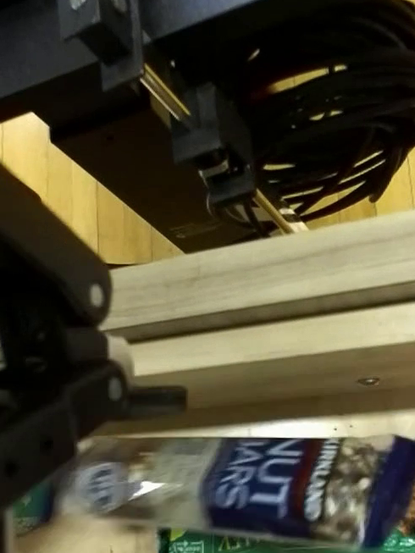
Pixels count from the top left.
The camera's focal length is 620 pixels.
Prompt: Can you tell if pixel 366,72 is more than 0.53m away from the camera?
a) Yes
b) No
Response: b

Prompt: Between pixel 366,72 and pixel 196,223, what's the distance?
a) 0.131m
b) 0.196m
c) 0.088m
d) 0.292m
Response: d

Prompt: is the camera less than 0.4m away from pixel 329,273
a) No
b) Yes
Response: b

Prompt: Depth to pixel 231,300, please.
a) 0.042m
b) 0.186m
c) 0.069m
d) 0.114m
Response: b

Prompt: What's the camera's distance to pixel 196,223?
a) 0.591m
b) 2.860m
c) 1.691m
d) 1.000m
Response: a

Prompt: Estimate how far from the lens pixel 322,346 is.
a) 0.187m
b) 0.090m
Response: a

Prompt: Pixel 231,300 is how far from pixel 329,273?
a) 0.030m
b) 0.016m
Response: a

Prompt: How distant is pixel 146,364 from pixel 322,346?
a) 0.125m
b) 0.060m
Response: b

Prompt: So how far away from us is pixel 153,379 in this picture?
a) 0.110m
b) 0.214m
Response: b

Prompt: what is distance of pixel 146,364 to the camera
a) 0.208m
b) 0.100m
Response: a

